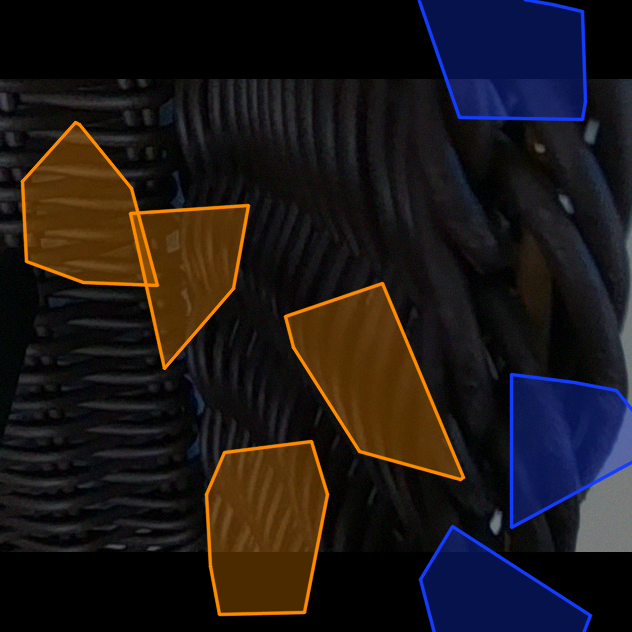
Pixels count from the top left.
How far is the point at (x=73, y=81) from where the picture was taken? 139 mm
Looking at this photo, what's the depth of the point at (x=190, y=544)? 172 mm
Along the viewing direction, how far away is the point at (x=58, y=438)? 161 mm
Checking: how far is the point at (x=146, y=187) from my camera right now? 147 mm
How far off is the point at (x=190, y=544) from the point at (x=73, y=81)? 90 mm
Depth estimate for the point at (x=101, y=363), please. 157 mm
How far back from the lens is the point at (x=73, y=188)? 145 mm
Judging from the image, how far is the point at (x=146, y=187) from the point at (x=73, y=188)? 12 mm
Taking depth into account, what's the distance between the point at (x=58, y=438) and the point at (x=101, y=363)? 18 mm
